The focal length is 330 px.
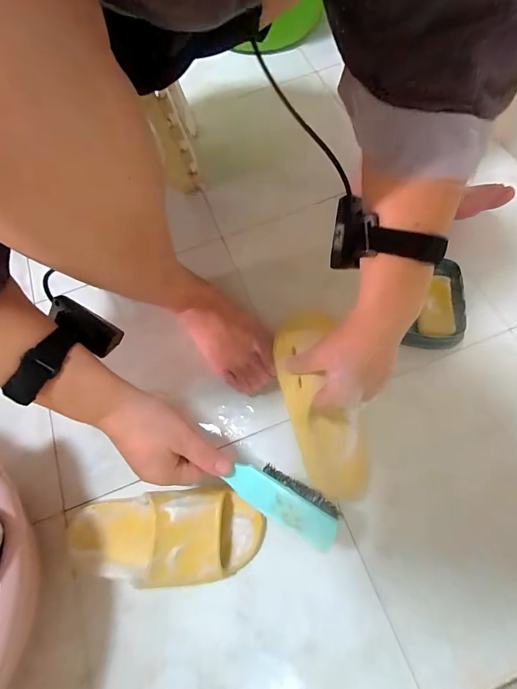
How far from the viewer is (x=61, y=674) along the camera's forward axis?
0.349 m

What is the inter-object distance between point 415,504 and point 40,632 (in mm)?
449

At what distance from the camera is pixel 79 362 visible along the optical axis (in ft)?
0.942

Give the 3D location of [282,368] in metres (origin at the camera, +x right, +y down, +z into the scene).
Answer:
(0.029, 0.029, 0.406)

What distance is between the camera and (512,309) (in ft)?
1.718

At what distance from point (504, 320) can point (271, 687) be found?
56.1cm

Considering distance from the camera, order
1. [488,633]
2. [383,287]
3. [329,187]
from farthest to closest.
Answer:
[329,187]
[488,633]
[383,287]

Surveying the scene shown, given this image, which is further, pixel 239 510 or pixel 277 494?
pixel 239 510

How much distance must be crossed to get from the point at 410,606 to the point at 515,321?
16.59 inches

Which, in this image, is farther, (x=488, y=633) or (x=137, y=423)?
(x=488, y=633)

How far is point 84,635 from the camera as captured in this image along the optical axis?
38.2 cm

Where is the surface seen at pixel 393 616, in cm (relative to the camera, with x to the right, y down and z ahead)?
(14.7, 29.7, 36.4)

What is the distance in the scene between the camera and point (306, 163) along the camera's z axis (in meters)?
0.604

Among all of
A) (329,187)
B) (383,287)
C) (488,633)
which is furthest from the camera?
(329,187)

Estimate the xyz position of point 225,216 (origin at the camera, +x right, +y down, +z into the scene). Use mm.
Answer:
(-62, -239, 625)

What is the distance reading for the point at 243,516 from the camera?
40.0 cm

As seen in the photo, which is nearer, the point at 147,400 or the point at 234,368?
the point at 147,400

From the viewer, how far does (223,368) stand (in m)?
0.467

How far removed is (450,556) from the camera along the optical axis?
39.7 centimetres

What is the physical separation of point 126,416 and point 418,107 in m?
0.326

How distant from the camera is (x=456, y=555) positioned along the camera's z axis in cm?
39.8

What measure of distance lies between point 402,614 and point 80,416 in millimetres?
398

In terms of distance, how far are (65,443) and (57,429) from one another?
0.023 metres
